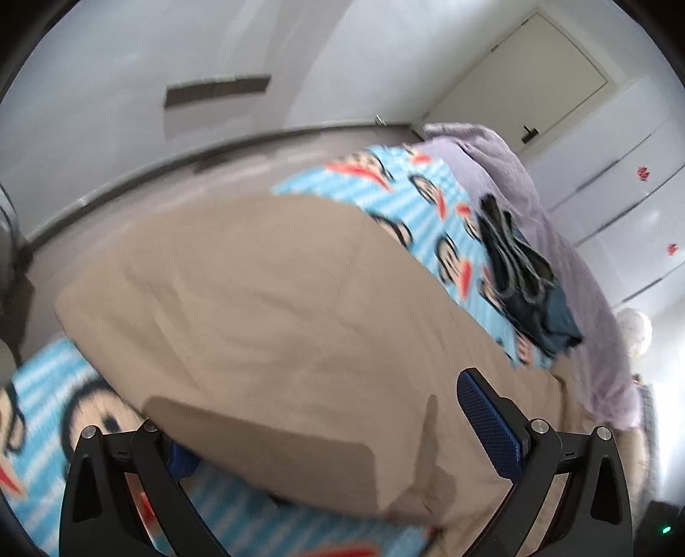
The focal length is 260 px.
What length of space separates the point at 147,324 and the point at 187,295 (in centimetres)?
2.2

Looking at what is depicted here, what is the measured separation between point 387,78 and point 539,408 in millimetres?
1711

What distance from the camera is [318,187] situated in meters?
0.161

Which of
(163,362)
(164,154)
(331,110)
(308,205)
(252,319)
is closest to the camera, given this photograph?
(163,362)

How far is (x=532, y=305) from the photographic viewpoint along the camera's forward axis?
29.7 cm

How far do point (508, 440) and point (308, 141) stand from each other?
4.678 feet

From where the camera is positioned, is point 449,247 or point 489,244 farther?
point 489,244

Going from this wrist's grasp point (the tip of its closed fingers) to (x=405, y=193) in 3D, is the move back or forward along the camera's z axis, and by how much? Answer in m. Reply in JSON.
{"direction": "forward", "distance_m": 0.101}

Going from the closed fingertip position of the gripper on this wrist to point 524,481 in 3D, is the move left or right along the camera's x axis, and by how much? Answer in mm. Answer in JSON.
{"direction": "right", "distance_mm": 45}

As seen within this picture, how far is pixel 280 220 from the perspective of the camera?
0.426 feet

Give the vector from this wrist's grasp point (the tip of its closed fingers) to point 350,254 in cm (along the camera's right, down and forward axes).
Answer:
(0.4, -5.3, 0.2)

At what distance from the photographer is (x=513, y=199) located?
57.7cm

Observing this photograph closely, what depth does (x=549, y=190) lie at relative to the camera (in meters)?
1.443

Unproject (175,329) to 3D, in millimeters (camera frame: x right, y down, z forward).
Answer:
(-65, 15, 86)

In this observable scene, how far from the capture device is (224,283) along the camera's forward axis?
0.340 ft

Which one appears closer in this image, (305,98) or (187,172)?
(187,172)

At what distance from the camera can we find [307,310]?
11.0cm

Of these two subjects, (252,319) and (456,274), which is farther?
(456,274)

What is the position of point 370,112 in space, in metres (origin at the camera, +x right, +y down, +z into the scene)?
(0.178, -1.188, 1.471)

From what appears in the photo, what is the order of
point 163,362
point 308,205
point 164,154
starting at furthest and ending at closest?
1. point 164,154
2. point 308,205
3. point 163,362

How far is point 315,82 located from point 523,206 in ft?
3.175

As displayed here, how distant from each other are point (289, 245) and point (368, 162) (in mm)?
138

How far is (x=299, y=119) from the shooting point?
3.474ft

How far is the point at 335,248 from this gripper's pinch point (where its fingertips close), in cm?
5.6

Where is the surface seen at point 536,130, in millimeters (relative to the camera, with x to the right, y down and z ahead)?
(1725, -1446, 1567)

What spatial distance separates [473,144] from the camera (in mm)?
592

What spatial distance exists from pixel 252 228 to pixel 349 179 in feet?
0.297
